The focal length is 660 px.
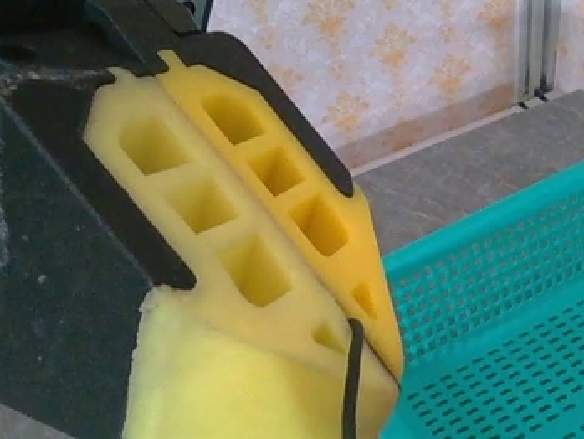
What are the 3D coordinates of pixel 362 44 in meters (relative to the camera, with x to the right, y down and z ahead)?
(0.079, -0.195, 0.728)

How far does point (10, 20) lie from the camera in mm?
106

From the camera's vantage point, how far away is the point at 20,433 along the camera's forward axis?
0.557m

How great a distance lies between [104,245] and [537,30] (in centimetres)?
79.0

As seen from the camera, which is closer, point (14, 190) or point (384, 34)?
point (14, 190)

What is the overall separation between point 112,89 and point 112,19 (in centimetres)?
1.7

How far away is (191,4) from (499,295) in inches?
16.61

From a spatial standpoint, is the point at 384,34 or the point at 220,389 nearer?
the point at 220,389

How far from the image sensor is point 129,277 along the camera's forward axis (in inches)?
3.32

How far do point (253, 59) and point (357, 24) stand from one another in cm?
62.0

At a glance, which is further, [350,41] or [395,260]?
[350,41]

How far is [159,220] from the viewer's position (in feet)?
0.293

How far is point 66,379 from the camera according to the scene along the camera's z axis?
9.9 centimetres

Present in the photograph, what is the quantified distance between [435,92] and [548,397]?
441 millimetres

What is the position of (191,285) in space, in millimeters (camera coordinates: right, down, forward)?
(-13, 9, 86)

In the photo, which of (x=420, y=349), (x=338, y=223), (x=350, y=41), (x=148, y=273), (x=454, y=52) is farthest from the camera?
(x=454, y=52)

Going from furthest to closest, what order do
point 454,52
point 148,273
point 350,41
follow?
point 454,52, point 350,41, point 148,273

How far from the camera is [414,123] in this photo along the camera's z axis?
2.676 ft

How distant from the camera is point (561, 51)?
77.7 cm

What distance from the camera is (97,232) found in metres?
0.085

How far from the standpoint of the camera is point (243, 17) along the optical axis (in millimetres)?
666

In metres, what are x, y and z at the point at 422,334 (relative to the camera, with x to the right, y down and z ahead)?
(0.101, 0.089, 0.498)
